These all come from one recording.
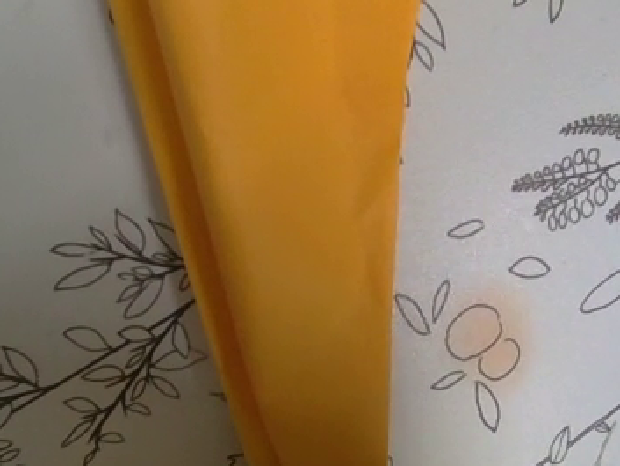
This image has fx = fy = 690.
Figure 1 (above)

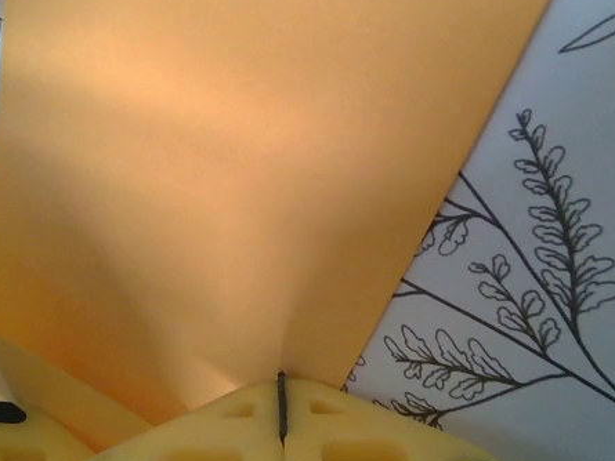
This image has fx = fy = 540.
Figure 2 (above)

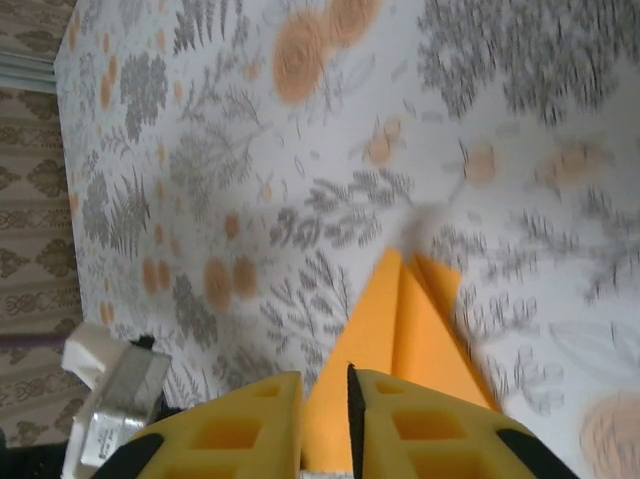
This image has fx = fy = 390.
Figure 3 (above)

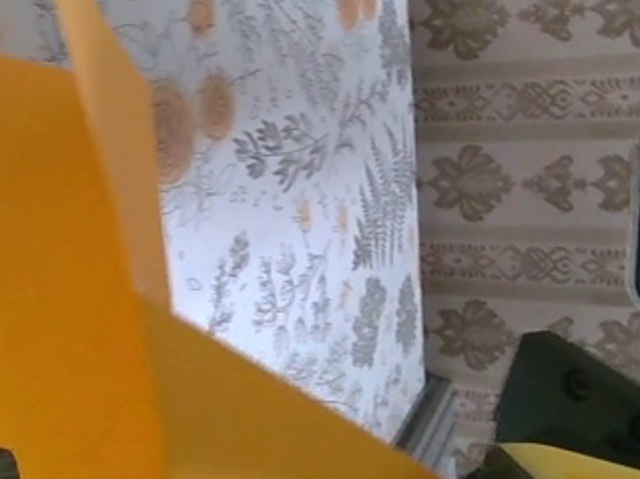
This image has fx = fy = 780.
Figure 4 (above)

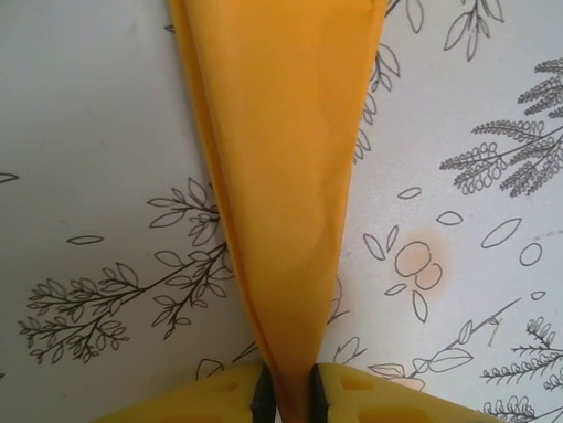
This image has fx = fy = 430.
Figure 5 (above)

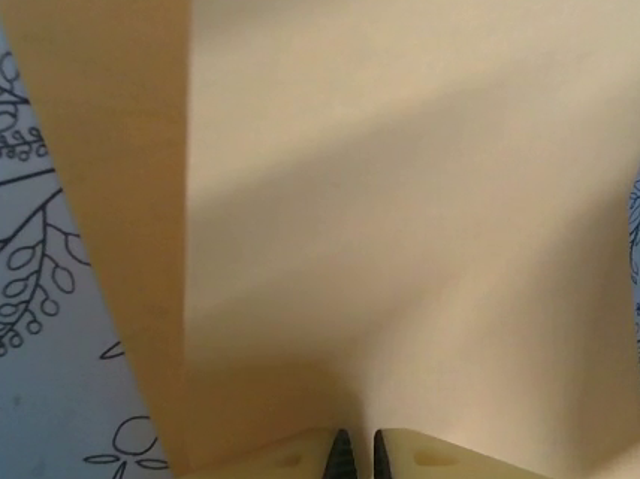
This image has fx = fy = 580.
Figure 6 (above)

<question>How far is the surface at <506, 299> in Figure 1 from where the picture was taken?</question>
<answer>97 millimeters</answer>
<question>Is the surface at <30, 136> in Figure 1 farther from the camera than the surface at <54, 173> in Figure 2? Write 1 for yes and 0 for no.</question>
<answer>0</answer>
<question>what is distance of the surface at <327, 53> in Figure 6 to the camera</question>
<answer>78 millimeters</answer>
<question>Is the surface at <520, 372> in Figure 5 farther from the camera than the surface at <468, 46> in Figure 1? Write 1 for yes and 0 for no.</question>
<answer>1</answer>
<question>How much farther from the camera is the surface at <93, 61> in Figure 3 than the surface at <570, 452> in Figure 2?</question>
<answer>422 millimeters</answer>
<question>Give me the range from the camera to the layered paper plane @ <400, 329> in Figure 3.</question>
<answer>171 millimeters</answer>
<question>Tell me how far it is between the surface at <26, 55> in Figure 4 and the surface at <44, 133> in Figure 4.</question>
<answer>26 millimeters</answer>
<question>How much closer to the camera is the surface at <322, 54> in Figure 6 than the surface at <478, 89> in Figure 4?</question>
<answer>600 millimeters</answer>
